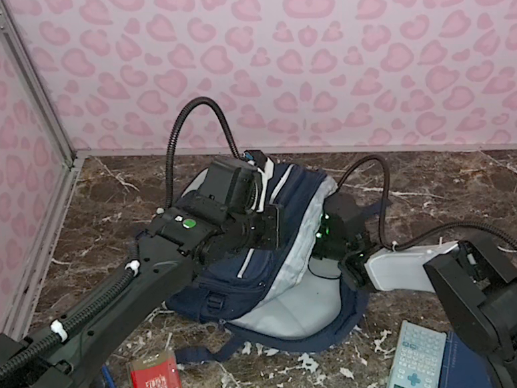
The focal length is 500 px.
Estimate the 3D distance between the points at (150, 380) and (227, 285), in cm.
21.7
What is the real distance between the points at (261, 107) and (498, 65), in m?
0.54
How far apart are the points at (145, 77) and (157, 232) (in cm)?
63.1
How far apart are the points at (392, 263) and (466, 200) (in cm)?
48.5
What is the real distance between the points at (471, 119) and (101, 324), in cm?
101.2
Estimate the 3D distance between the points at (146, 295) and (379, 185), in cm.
74.9
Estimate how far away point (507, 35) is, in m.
1.04
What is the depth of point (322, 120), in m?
1.21
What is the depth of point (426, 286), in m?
0.68
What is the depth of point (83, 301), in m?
0.49
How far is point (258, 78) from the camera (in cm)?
111.4
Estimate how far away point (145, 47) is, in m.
1.05
